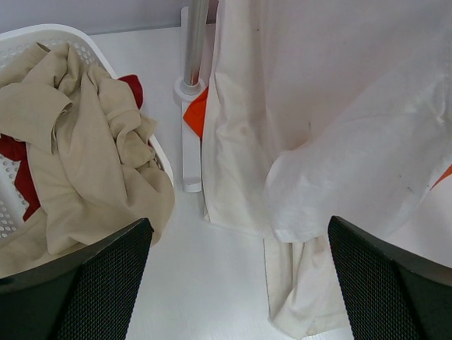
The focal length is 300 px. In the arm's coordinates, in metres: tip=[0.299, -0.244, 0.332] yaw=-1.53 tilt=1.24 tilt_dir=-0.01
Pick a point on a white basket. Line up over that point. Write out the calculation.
White basket: at (8, 206)
Where the gripper would land: (211, 275)
Gap right in the image ≈ -0.289 m
Gap up in the image ≈ 0.092 m
Image right, in the arm's axes = (cos(yaw), sin(yaw)) = (cos(-1.53), sin(-1.53)) = (0.041, -0.999)
Image up, in the arm's axes = (-sin(yaw), cos(yaw)) = (0.999, 0.041)
Move = gap right * image right + gap up * image up = -0.289 * (0.041, -0.999) + 0.092 * (0.999, 0.041) = (0.080, 0.292) m
Target = tip + move = (0.299, -0.244) + (0.080, 0.292) = (0.379, 0.048) m
Distance to move = sqrt(0.080^2 + 0.292^2) = 0.303 m
Lined up already (within 0.02 m)? 0.303 >= 0.02, so no
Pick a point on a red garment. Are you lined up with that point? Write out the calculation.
Red garment: at (14, 150)
Where the gripper would land: (211, 275)
Gap right in the image ≈ -0.264 m
Gap up in the image ≈ 0.150 m
Image right, in the arm's axes = (cos(yaw), sin(yaw)) = (cos(-1.53), sin(-1.53)) = (0.041, -0.999)
Image up, in the arm's axes = (-sin(yaw), cos(yaw)) = (0.999, 0.041)
Move = gap right * image right + gap up * image up = -0.264 * (0.041, -0.999) + 0.150 * (0.999, 0.041) = (0.139, 0.270) m
Target = tip + move = (0.299, -0.244) + (0.139, 0.270) = (0.438, 0.026) m
Distance to move = sqrt(0.139^2 + 0.270^2) = 0.304 m
Lined up (within 0.02 m)? 0.304 >= 0.02, so no
